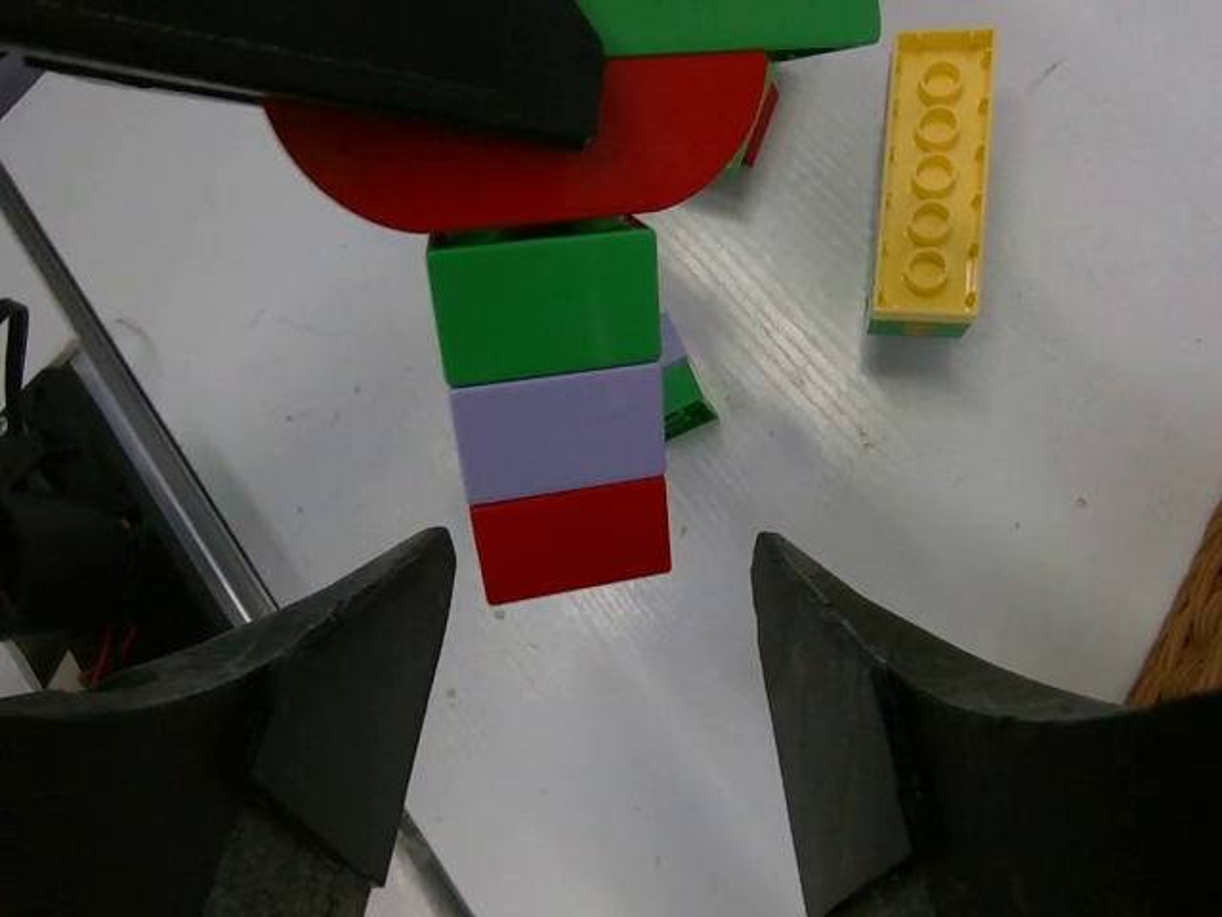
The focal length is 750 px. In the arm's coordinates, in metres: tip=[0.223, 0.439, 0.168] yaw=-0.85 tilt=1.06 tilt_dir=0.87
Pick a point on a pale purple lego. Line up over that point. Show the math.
Pale purple lego: at (548, 434)
Going straight down, the gripper lands at: (599, 547)
Error right in the picture: about 0.005 m, ignoring height (the point only appears left of the landing spot because of the viewpoint)
Error up in the picture: about 0.014 m
Picture right, in the arm's axes = (cos(yaw), sin(yaw)) = (cos(-0.85), sin(-0.85)) = (0.660, -0.751)
Picture up, in the arm's axes = (-sin(yaw), cos(yaw)) = (0.751, 0.660)
Move = error right * picture right + error up * picture up = 0.005 * (0.660, -0.751) + 0.014 * (0.751, 0.660) = (0.014, 0.005) m
Target = tip + move = (0.223, 0.439) + (0.014, 0.005) = (0.237, 0.444) m
Distance to move = sqrt(0.014^2 + 0.005^2) = 0.015 m
Already lined up (within 0.02 m)? 0.015 < 0.02, so yes
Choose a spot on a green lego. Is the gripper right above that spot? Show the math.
Green lego: at (527, 304)
Going straight down, the gripper lands at: (599, 547)
Error right in the picture: about 0.006 m, ignoring height (the point only appears left of the landing spot because of the viewpoint)
Error up in the picture: about 0.031 m
Picture right, in the arm's axes = (cos(yaw), sin(yaw)) = (cos(-0.85), sin(-0.85)) = (0.660, -0.751)
Picture up, in the arm's axes = (-sin(yaw), cos(yaw)) = (0.751, 0.660)
Move = error right * picture right + error up * picture up = 0.006 * (0.660, -0.751) + 0.031 * (0.751, 0.660) = (0.027, 0.016) m
Target = tip + move = (0.223, 0.439) + (0.027, 0.016) = (0.250, 0.455) m
Distance to move = sqrt(0.027^2 + 0.016^2) = 0.031 m
Lined up (within 0.02 m)? 0.031 >= 0.02, so no
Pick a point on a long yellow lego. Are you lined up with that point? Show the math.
Long yellow lego: at (940, 106)
Going straight down, the gripper lands at: (599, 547)
Error right in the picture: about 0.084 m
Error up in the picture: about 0.143 m
Picture right, in the arm's axes = (cos(yaw), sin(yaw)) = (cos(-0.85), sin(-0.85)) = (0.660, -0.751)
Picture up, in the arm's axes = (-sin(yaw), cos(yaw)) = (0.751, 0.660)
Move = error right * picture right + error up * picture up = 0.084 * (0.660, -0.751) + 0.143 * (0.751, 0.660) = (0.163, 0.031) m
Target = tip + move = (0.223, 0.439) + (0.163, 0.031) = (0.386, 0.470) m
Distance to move = sqrt(0.163^2 + 0.031^2) = 0.166 m
Lined up (within 0.02 m)? 0.166 >= 0.02, so no
